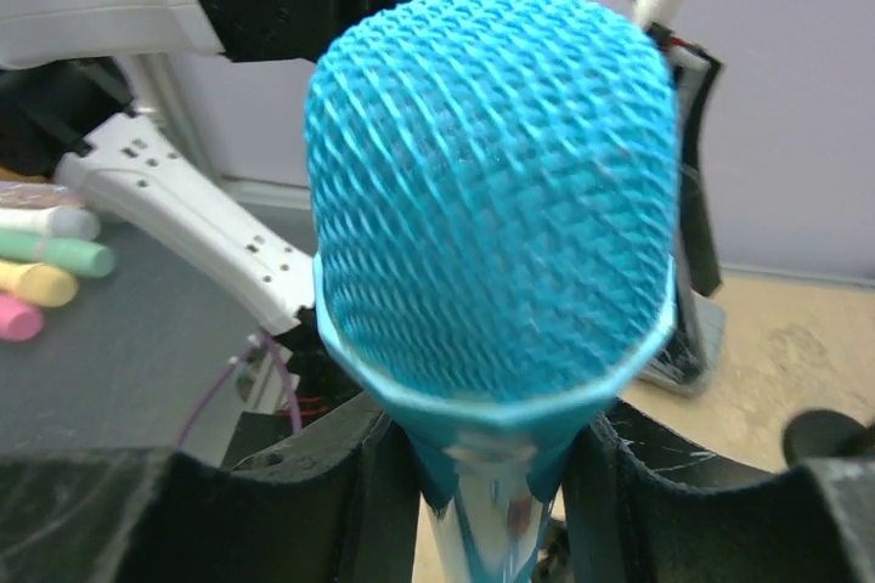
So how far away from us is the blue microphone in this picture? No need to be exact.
Approx. 60 mm
